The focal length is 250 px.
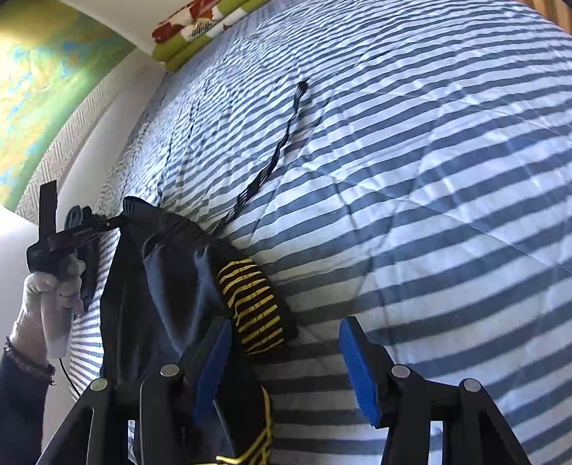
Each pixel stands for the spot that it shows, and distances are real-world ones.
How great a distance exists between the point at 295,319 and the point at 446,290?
3.72 inches

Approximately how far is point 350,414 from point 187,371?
0.317ft

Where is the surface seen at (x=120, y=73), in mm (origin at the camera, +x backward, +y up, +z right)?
(-1048, 969, -946)

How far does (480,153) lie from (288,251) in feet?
0.50

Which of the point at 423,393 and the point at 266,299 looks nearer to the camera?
the point at 423,393

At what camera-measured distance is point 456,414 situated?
0.05 metres

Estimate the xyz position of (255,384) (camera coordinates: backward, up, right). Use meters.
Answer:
(-0.133, -0.091, -0.018)

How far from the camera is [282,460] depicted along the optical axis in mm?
117

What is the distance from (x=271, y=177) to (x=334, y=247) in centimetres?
9.6

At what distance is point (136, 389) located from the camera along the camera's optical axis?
0.210 ft

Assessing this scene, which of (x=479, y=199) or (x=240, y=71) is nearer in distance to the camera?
(x=479, y=199)

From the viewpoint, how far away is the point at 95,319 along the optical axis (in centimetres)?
42.2

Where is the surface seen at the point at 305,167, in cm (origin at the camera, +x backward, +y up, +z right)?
(-20.5, 5.4, 1.6)

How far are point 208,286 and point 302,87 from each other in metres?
0.24

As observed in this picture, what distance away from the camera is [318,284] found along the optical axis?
0.16 m

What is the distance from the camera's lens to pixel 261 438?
118mm

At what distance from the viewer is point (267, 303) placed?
15.1 cm

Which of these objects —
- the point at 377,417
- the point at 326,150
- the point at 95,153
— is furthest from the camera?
the point at 95,153

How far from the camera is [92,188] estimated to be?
84.4cm

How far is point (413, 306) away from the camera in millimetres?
120

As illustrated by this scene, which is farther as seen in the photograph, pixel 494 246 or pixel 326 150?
pixel 326 150

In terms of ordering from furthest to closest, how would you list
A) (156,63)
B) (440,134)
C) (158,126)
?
(156,63)
(158,126)
(440,134)

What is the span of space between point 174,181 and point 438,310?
373 millimetres
